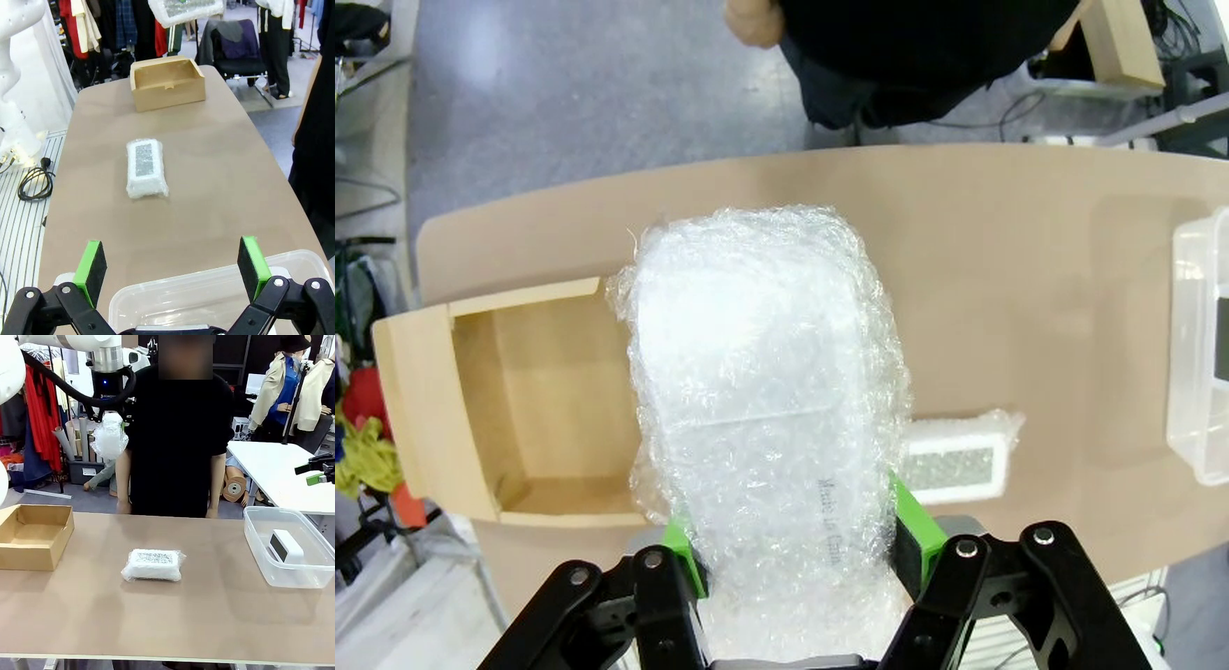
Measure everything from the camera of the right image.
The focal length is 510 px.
Which one is more in the foreground, the surface at (385, 221) or the cardboard box near (531, 406)? Tell me briefly.
Looks like the cardboard box near (531, 406).
Which one is more in the foreground, the surface at (782, 279) or the surface at (605, 457)? Tell me briefly.
Looks like the surface at (782, 279).
Which one is more in the foreground, the surface at (756, 376) or the surface at (626, 182)? Tell me briefly.
Looks like the surface at (756, 376).
Which one is more in the foreground, the surface at (603, 118) or the surface at (691, 418)? Tell me briefly.
Looks like the surface at (691, 418).
Estimate the distance that separates the surface at (385, 221) and the cardboard box near (531, 406). (Unit: metres) Tell me briefly.
Just about 1.493m.
